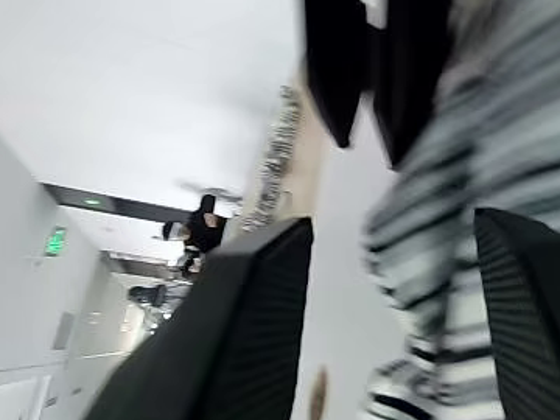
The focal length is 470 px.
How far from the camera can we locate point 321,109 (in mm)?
180

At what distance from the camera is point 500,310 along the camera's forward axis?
0.077 metres

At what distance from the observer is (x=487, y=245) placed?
8.7 centimetres

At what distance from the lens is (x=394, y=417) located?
0.548 feet

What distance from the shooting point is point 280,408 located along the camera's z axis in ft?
0.255

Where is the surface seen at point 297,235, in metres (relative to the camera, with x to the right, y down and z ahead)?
(0.004, 0.005, 0.090)

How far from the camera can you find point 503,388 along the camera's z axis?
7.7cm

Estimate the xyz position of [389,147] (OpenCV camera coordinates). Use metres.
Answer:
(0.038, -0.022, 0.159)

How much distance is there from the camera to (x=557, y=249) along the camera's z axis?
6.7cm

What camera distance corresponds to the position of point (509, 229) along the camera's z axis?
0.250 feet

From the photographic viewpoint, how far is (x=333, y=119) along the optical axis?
17.9 cm

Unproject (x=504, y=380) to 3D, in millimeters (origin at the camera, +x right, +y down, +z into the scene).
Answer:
(38, 29, 75)
